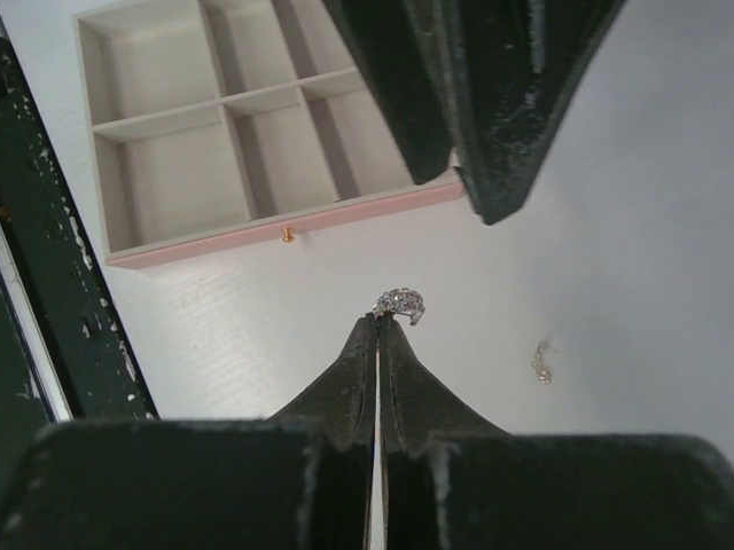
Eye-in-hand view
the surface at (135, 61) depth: 340 mm
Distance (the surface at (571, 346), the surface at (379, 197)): 148 mm
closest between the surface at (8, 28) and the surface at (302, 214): the surface at (302, 214)
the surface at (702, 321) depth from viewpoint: 291 mm
